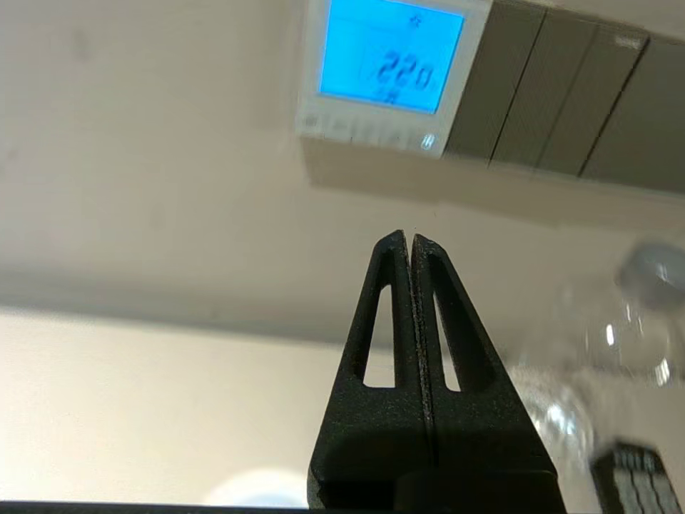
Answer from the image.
Input: Give me the range from the camera to pixel (683,153). Reply in plain English.
Output: Approximately 26.1 cm.
Input: Pixel (526,188) to pixel (585,173), how far? Reply in plain English.
Output: Straight line: 3.8 cm.
Input: I need the actual distance from pixel (683,153) to pixel (192,183), not the on-screen one. Reply in plain English.
Output: They're about 30.2 cm apart.
